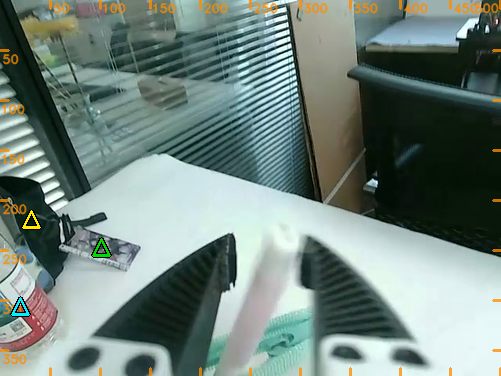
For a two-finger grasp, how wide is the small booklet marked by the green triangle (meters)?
0.043
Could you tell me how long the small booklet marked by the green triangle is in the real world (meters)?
0.097
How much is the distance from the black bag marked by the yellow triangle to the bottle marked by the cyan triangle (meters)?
0.130
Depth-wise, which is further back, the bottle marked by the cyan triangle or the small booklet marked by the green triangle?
small booklet
